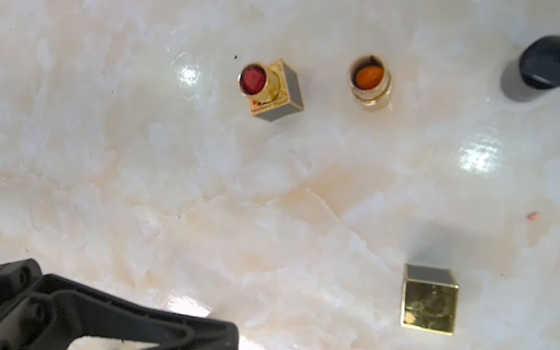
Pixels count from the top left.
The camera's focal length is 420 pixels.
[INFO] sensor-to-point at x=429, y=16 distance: 10.1 inches
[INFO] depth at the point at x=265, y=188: 10.9 inches
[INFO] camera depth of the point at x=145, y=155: 11.8 inches
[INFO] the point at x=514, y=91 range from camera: 9.7 inches
